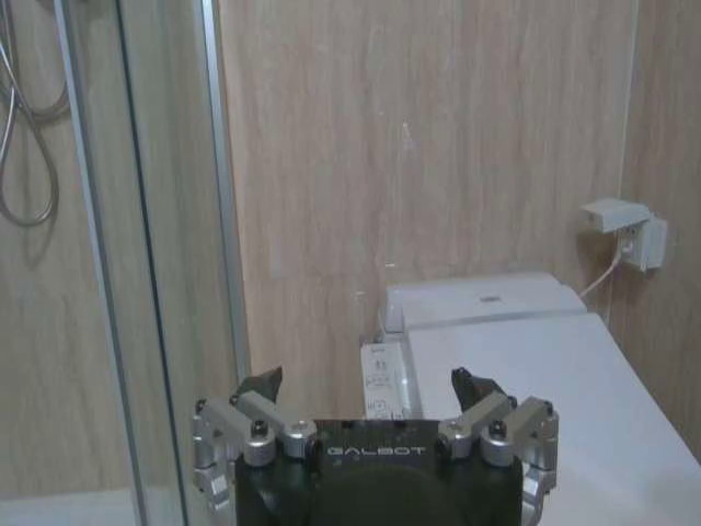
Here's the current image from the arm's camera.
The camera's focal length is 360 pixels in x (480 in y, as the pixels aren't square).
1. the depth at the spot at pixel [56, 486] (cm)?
100.1 cm
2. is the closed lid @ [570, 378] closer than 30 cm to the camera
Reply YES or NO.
NO
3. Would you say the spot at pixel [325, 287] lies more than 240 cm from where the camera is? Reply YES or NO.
NO
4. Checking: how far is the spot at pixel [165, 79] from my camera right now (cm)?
65.4 cm
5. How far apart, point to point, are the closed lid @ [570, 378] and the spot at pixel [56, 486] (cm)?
132.0 cm
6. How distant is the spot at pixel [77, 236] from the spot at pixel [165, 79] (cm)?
49.2 cm
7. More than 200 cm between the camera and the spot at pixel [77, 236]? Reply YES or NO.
NO
